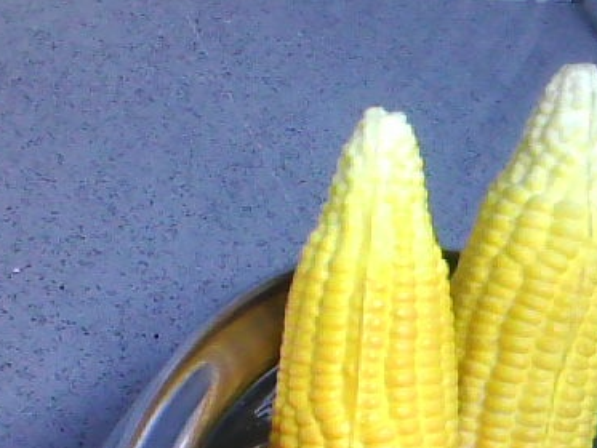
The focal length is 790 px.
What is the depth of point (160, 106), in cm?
44.9
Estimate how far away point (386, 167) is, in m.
0.19
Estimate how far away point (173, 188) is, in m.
0.42
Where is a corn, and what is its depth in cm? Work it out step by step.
Location: (367, 381)
Edge pixels: (272, 419), (456, 426)
Apparent span = √((456 − 272)² + (426 − 419)²) = 184 px
True span ≈ 4.6 cm
Distance = focal length × true span ÷ apparent span = 790 × 4.6 ÷ 184 = 19.7 cm
